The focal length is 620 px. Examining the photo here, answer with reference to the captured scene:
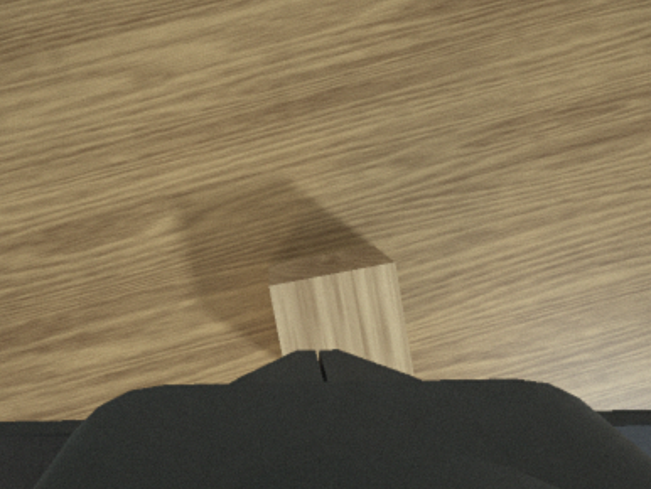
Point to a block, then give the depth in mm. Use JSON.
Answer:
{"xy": [343, 306], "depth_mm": 285}

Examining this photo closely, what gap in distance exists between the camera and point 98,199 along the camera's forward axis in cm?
32.6

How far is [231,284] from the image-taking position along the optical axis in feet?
1.109

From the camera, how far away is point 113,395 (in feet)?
1.116

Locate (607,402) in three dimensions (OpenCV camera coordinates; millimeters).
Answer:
(163, 91, 367)

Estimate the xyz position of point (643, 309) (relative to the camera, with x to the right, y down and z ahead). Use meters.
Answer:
(0.180, 0.037, 0.361)

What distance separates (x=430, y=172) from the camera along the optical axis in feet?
1.116

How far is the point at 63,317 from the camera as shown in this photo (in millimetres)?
332

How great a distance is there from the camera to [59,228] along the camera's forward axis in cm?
32.6

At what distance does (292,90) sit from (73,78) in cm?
11.5

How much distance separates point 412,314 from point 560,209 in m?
0.100

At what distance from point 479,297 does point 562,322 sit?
5.0cm

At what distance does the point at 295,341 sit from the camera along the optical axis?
28.5cm

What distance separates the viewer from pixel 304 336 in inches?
11.22
